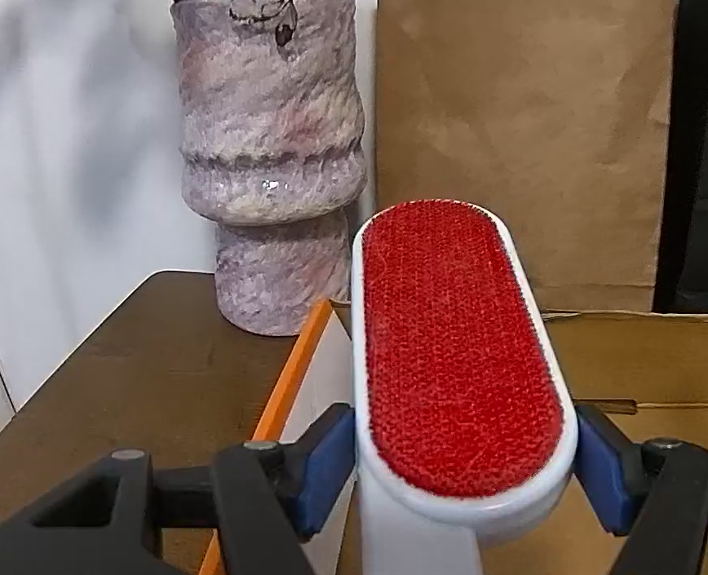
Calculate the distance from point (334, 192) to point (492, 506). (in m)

0.311 m

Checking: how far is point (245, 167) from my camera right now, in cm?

38.3 cm

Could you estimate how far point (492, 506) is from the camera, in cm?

11.5 cm

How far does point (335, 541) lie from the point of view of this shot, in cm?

27.4 cm

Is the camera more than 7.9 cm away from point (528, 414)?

yes

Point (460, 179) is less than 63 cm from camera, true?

yes

